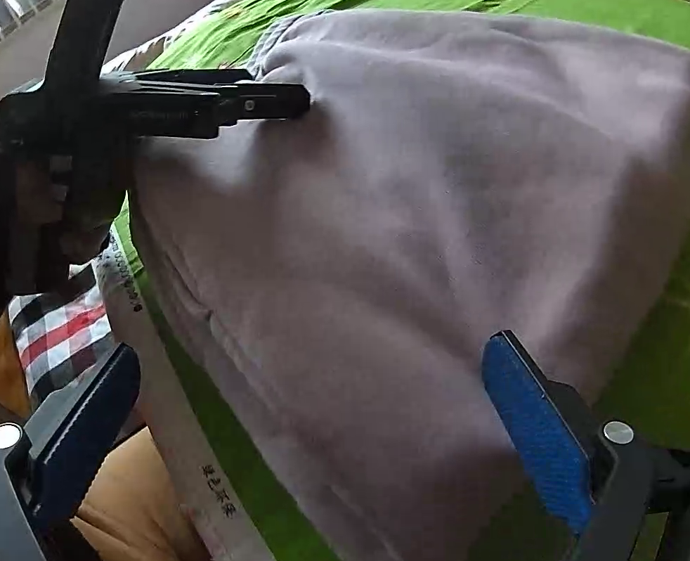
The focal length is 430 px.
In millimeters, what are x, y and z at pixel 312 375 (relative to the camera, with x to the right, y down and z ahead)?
(-9, 27, 123)

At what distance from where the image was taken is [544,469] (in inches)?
2.97

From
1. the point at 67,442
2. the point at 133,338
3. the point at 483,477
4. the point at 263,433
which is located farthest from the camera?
the point at 133,338

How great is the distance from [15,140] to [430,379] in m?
0.262

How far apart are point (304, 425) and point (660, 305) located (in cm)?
12.9

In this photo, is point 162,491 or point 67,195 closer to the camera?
point 67,195

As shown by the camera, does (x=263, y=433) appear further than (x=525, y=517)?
Yes

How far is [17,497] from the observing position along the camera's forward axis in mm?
46

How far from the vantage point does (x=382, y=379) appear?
0.380 ft

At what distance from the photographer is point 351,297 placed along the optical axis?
0.134 m

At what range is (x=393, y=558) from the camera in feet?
0.338

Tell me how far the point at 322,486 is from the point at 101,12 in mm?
252

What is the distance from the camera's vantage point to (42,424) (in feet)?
0.221

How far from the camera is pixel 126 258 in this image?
24.8 centimetres

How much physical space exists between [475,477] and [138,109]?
0.678 ft

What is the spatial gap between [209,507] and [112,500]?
230 millimetres

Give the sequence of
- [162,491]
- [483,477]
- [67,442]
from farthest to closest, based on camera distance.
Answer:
[162,491] → [483,477] → [67,442]

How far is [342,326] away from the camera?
128 mm

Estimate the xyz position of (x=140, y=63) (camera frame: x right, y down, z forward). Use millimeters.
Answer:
(-498, -526, 888)

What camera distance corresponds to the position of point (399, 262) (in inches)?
5.32

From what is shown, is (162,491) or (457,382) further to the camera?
(162,491)

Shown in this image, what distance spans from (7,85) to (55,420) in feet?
7.499

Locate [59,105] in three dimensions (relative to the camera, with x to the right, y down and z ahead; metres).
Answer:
(-0.160, -0.095, 0.192)
